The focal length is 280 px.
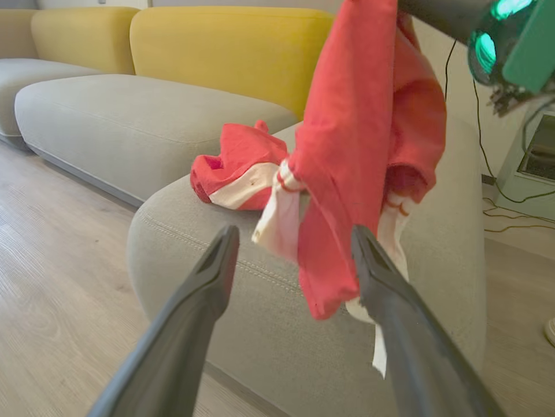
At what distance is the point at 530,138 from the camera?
3.525ft

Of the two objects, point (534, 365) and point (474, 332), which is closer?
point (474, 332)

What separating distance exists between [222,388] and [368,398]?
347 mm

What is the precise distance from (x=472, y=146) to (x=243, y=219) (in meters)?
0.790

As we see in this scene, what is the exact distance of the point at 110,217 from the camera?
1.035 m

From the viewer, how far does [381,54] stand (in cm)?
14.6

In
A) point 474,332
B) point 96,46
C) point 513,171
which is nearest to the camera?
point 474,332

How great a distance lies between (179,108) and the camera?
3.035 ft

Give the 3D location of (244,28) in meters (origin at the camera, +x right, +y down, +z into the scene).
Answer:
(-0.135, -0.723, 1.118)

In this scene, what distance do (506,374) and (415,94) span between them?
71.8 cm

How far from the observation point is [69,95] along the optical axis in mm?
1077

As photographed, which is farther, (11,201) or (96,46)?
(96,46)

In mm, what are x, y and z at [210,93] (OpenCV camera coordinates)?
(-263, -452, 1119)

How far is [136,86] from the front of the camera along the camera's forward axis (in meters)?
1.175

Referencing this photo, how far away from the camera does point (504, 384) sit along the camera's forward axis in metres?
0.551

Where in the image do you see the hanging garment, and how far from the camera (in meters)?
(361, 145), 0.153 meters

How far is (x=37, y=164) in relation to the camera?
4.526 feet

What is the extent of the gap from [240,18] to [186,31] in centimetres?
30.8
